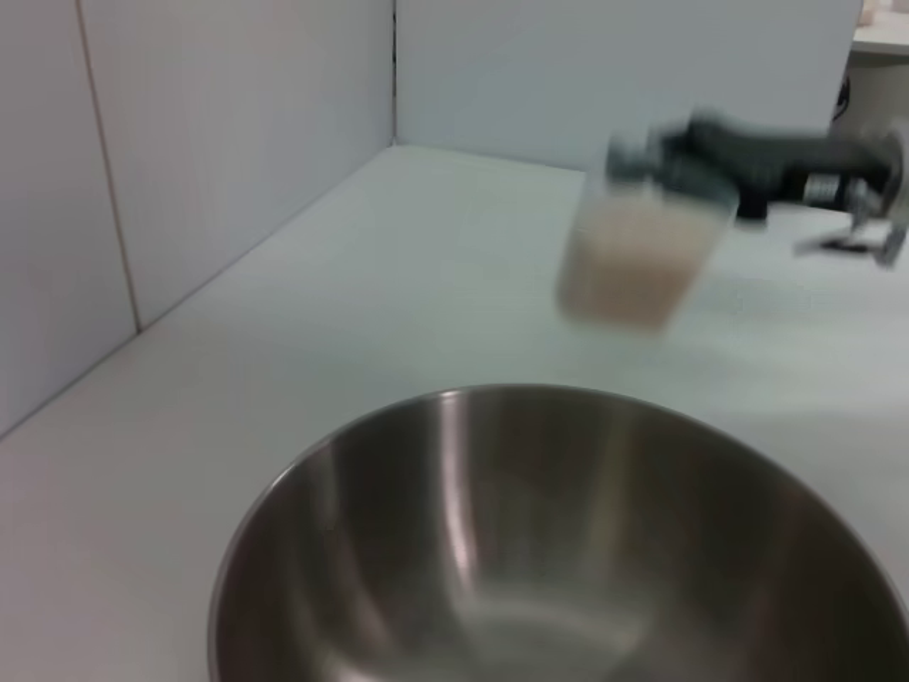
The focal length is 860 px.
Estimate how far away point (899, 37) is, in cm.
139.7
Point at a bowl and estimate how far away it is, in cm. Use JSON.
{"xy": [497, 533], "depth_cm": 40.0}
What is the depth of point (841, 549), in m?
0.320
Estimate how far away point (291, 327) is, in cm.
57.4
